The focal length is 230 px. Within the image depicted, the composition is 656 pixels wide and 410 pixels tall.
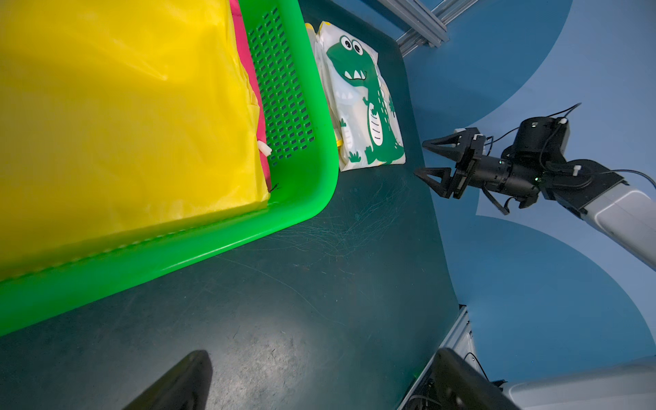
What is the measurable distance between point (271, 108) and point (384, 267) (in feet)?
1.034

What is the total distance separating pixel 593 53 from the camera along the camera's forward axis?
1.421ft

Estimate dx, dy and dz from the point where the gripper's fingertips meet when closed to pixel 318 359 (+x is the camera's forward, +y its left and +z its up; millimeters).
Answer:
(212, 8, -134)

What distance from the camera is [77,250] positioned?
121 mm

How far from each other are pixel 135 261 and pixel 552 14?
2.495 ft

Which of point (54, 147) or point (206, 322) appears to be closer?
point (54, 147)

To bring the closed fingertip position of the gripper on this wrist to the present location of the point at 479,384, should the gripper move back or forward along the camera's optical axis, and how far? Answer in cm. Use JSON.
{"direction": "back", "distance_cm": 2.7}

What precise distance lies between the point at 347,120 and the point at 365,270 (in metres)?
0.230

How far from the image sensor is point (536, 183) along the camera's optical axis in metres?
0.379

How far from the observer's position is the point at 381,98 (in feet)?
1.368

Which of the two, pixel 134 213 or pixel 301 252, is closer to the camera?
pixel 134 213

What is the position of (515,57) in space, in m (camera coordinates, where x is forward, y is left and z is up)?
(0.503, -0.419, 0.320)

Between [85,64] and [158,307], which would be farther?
[158,307]

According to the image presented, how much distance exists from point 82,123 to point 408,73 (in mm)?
714

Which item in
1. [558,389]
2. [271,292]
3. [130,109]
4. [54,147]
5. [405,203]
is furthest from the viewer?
[405,203]

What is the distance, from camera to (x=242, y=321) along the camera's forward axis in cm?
24.8

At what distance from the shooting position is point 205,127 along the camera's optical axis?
16.6cm

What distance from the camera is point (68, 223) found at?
4.67 inches

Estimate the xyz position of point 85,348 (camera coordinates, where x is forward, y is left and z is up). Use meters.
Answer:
(0.171, 0.180, -0.095)

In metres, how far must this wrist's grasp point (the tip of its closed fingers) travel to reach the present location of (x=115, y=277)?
0.112

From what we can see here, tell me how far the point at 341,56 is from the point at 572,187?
0.386m

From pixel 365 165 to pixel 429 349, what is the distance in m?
0.400

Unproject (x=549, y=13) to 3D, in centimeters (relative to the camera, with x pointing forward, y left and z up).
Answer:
(46.0, -45.0, 37.5)

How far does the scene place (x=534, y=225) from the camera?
1.719 ft

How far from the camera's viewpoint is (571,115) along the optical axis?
1.530ft

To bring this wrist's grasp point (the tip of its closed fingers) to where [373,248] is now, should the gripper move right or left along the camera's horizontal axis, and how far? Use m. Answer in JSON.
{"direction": "right", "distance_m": 0.087}

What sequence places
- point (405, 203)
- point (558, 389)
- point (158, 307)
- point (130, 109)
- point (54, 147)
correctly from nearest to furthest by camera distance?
1. point (54, 147)
2. point (130, 109)
3. point (158, 307)
4. point (558, 389)
5. point (405, 203)
